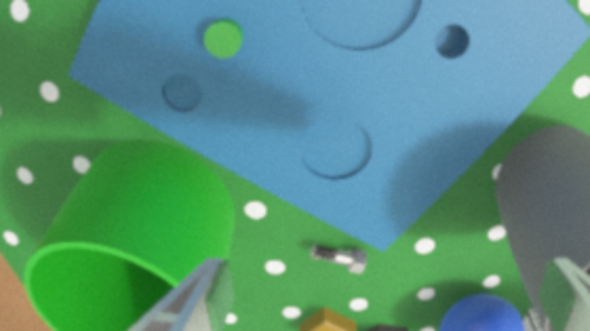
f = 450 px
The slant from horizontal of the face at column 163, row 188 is 90 degrees.
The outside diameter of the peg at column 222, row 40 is 0.015 m.
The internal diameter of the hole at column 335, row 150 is 0.033 m.
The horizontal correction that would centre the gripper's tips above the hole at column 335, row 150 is 0.017 m.
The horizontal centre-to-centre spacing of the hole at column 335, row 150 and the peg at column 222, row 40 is 0.070 m.
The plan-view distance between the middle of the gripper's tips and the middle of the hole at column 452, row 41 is 0.053 m.
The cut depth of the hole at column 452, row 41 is 0.010 m.
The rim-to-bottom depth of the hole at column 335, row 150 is 0.003 m.
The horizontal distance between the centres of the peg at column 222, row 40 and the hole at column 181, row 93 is 0.033 m.
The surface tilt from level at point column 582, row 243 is 90 degrees.
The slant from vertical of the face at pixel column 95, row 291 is 0 degrees.
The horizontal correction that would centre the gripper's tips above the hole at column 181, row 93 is 0.079 m.
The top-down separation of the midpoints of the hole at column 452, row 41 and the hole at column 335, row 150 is 0.070 m.
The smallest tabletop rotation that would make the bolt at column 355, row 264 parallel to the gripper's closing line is 20 degrees.
